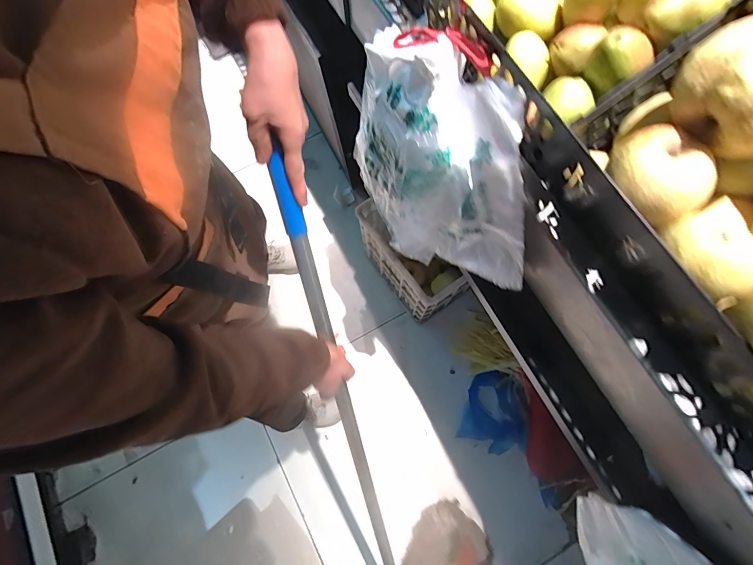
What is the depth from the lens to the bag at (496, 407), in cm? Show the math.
Edge pixels: (495, 369), (495, 454)
Real size across the view ~ 25.7 cm
Size in the image = 454 - 369 = 85 px
Focal length ~ 360 px
Depth = focal length * real size / size in the image = 360 * 25.7 / 85 = 108.8 cm
